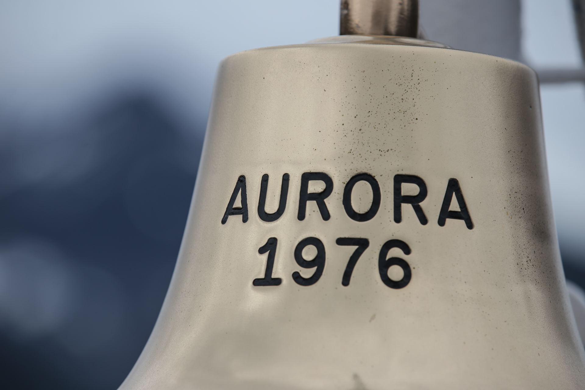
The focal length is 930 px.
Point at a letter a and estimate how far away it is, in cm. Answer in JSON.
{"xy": [447, 203], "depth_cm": 41.7}
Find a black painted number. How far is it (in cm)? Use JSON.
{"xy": [269, 264], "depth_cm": 42.4}
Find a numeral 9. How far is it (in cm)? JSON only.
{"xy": [309, 263], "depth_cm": 41.5}
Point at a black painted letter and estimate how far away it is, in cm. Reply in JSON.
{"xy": [409, 197], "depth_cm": 41.6}
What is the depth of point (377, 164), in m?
0.421
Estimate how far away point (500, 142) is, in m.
0.435
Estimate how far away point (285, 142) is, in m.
0.431
